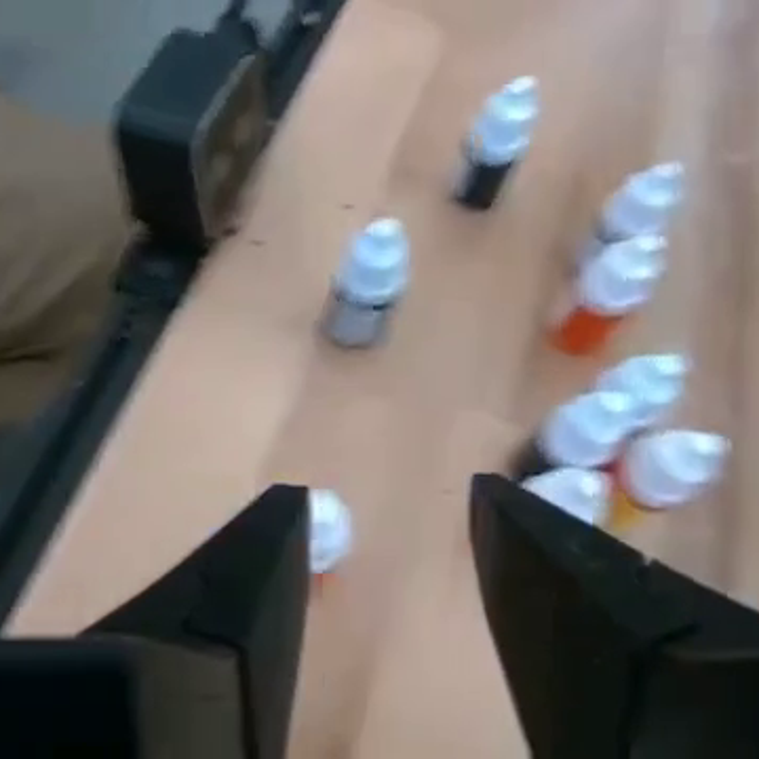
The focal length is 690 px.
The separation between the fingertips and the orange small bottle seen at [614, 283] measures 0.121 meters.
